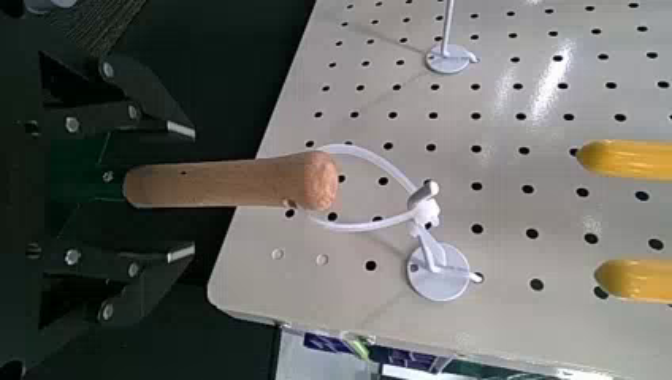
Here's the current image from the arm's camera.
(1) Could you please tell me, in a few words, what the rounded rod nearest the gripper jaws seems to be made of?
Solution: Light brown wood
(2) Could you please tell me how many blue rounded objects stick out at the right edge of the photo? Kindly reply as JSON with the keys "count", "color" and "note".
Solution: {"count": 2, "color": "yellow", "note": "The rounded objects at the right edge are yellow, not blue."}
(3) Could you figure out which of the wooden handle near (230, 184) and pixel (517, 224) is farther away?
Solution: pixel (517, 224)
(4) Give me the range from the camera to the hook near (438, 273). Use cm. Just the number.
Solution: 18.5
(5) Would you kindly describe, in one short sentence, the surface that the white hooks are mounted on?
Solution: They are mounted on a pale board with rows of small round holes.
